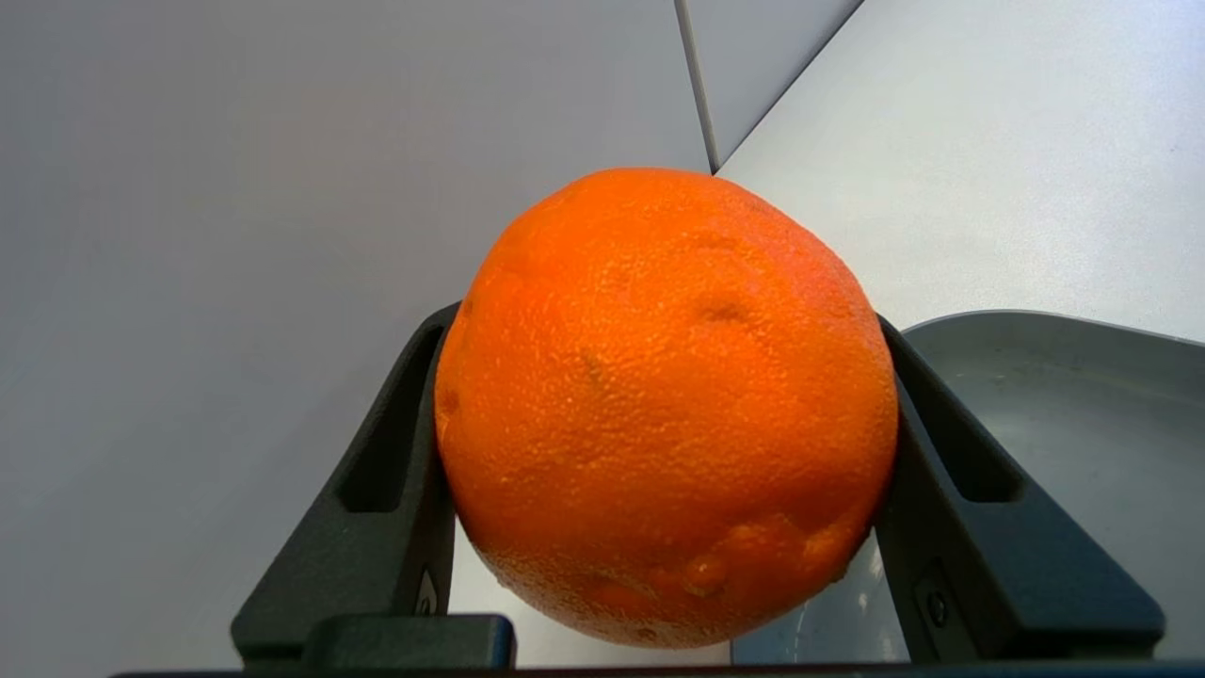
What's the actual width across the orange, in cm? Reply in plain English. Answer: Somewhere near 6.4 centimeters.
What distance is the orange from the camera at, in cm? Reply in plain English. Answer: Roughly 7.0 centimeters.
